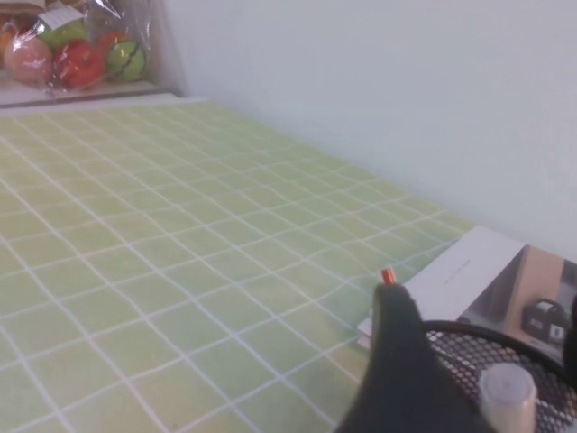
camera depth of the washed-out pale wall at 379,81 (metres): 0.672
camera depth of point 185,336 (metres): 0.363
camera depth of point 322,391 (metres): 0.335
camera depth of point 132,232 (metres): 0.478
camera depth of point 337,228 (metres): 0.545
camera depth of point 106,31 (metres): 0.980
